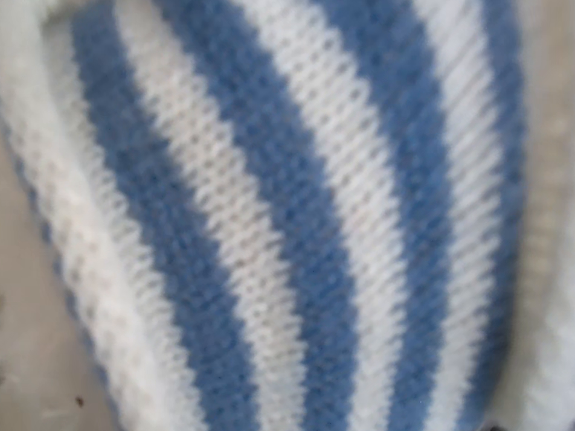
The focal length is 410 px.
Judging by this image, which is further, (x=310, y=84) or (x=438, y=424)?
(x=438, y=424)

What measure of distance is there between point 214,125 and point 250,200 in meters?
0.011

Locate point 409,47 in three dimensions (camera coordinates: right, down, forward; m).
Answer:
(0.014, -0.020, 0.061)

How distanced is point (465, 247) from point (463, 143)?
1.4 centimetres

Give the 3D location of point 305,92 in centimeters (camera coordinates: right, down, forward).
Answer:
(0.2, -1.5, 5.8)

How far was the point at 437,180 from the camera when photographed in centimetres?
6.5

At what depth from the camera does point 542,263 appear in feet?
0.226

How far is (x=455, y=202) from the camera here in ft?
0.218

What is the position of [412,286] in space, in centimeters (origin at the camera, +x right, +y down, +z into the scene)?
(1.7, 1.0, 6.7)

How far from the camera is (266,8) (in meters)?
0.057

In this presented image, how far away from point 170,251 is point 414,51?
0.130ft

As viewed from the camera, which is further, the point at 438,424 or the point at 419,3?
the point at 438,424

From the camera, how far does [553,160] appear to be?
6.7 cm

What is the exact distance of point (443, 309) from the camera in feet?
0.231

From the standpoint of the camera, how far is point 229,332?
0.196 ft

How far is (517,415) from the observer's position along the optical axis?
0.078 metres

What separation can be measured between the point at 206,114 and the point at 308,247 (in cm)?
2.2

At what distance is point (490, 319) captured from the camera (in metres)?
0.073
